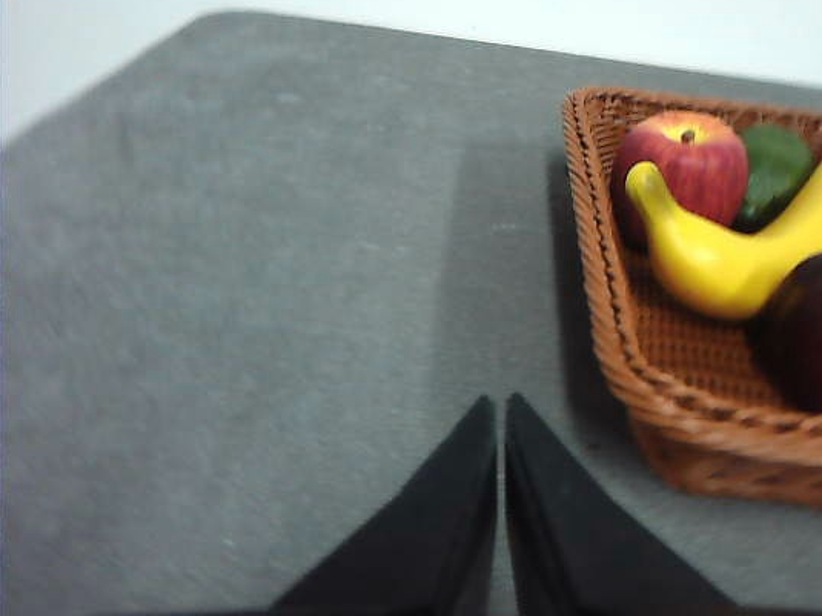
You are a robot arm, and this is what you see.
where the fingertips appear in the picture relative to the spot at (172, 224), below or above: below
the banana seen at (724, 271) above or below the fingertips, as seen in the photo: above
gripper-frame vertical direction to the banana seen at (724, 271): down
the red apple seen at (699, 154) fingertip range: 25.2 centimeters
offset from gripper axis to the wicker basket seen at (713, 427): right by 6.3 centimeters; down by 5.4 centimeters
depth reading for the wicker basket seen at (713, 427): 21.2 centimeters
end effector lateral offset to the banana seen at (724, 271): right by 9.7 centimeters
